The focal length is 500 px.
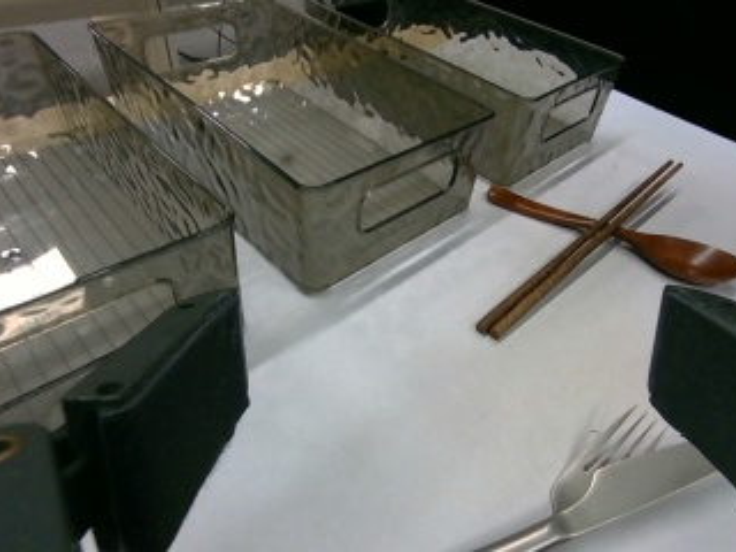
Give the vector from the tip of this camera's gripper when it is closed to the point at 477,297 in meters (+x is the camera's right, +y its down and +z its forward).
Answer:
(0.049, 0.006, 0.193)

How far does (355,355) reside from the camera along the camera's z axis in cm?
27.0

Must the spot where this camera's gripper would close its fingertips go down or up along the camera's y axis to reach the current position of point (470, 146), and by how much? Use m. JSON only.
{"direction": "up", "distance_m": 0.091}

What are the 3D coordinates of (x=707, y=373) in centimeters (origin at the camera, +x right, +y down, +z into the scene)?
(5.2, 1.5, 7.2)

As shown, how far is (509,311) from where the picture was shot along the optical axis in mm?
295

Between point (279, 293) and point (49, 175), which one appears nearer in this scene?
point (279, 293)

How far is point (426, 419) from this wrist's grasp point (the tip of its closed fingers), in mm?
147

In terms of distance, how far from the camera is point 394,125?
1.294 ft

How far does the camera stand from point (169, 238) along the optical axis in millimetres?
319

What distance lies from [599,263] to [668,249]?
0.155 ft

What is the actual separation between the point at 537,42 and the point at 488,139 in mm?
164

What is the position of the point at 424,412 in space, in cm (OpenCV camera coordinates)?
(2.9, 6.8, 24.7)

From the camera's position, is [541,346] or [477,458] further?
[541,346]

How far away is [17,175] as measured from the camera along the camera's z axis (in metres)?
0.36

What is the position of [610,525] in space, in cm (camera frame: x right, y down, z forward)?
(10.7, 11.0, 21.0)

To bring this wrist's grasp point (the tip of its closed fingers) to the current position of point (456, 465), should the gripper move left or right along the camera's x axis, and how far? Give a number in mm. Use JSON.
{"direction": "right", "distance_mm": 22}

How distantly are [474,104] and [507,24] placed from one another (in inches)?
8.54

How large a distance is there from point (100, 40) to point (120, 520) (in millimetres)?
394

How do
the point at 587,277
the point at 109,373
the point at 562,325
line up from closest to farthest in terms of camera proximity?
1. the point at 109,373
2. the point at 562,325
3. the point at 587,277

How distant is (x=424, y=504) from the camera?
215 mm

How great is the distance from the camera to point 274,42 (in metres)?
0.47

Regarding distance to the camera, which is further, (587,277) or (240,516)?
(587,277)

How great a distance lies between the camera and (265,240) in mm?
306

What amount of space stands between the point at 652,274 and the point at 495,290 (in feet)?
0.39

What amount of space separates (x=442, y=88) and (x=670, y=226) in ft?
0.69

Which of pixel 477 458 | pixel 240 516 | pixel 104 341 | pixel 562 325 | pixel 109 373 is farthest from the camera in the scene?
pixel 562 325

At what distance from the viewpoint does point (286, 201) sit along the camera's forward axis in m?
0.26
